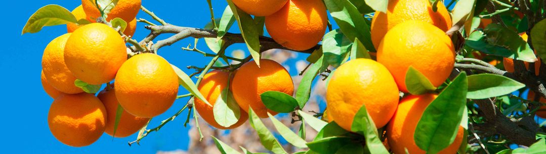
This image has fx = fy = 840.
Question: how wide would u say the orange at pixel (416, 52) is
A rough figure will do.
Answer: roughly 7 cm

Question: Tell me how far into the scene the orange at pixel (416, 52) sits, measured from the camera. A rough figure will do.
Answer: The camera is 82 cm from the orange at pixel (416, 52).

Question: Distance of the green leaf at pixel (491, 86) from the lens? A rough figure will do.
Answer: It's 81 cm away.

